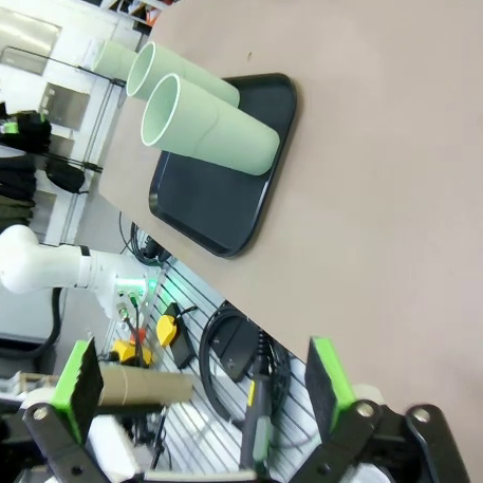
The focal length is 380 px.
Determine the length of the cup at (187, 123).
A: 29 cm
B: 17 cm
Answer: B
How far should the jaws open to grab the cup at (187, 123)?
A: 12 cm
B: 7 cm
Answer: B
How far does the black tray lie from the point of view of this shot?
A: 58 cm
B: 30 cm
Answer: A
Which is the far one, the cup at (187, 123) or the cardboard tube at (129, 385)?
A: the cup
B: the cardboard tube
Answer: B
